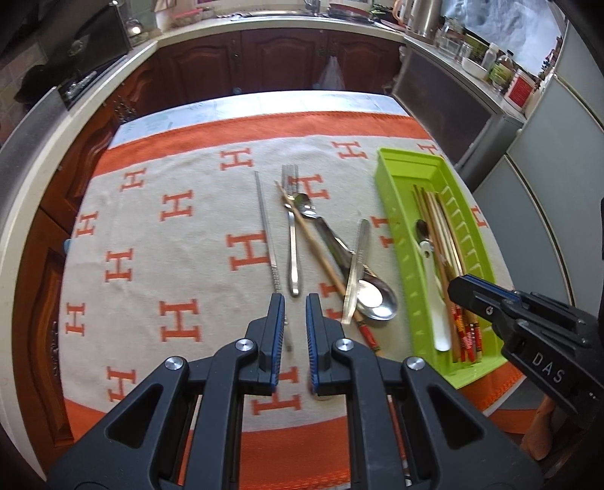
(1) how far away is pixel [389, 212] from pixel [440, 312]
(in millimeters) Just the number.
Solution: 136
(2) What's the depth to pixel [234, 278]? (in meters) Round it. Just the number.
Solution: 0.23
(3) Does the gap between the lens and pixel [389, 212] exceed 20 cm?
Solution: Yep.
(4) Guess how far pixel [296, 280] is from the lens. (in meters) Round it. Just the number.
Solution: 0.24
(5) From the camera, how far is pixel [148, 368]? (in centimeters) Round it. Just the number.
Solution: 18
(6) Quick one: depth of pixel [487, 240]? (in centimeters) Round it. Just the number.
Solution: 28
